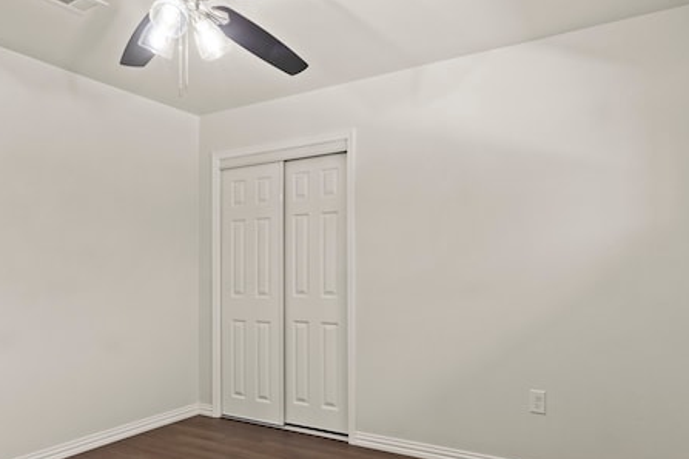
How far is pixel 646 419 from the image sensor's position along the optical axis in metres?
2.30

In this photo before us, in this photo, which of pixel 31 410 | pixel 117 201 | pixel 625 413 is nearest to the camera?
pixel 625 413

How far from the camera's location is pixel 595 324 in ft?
8.09

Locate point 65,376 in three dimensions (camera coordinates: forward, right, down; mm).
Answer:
(2993, -1759, 934)

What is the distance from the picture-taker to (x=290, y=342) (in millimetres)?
3536

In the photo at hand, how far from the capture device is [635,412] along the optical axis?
7.66 ft

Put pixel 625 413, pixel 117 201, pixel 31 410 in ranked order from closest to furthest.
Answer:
pixel 625 413
pixel 31 410
pixel 117 201

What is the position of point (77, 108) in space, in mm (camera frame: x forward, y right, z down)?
(3198, -1724, -773)

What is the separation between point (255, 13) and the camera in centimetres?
245

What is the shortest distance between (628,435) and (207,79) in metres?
3.22

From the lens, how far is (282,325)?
140 inches

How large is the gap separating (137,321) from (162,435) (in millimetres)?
828

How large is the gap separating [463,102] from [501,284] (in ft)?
3.63

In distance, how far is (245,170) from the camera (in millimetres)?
3812

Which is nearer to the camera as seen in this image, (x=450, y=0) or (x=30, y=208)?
(x=450, y=0)

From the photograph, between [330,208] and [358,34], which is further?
[330,208]

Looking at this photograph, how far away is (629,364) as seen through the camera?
7.77 feet

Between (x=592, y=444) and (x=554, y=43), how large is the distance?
2.15 m

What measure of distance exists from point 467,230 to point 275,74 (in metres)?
1.58

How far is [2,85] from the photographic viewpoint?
9.28ft

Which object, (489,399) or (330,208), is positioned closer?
(489,399)

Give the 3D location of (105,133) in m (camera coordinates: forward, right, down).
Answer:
(3.35, -1.62, -0.64)

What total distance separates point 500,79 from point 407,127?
61 centimetres
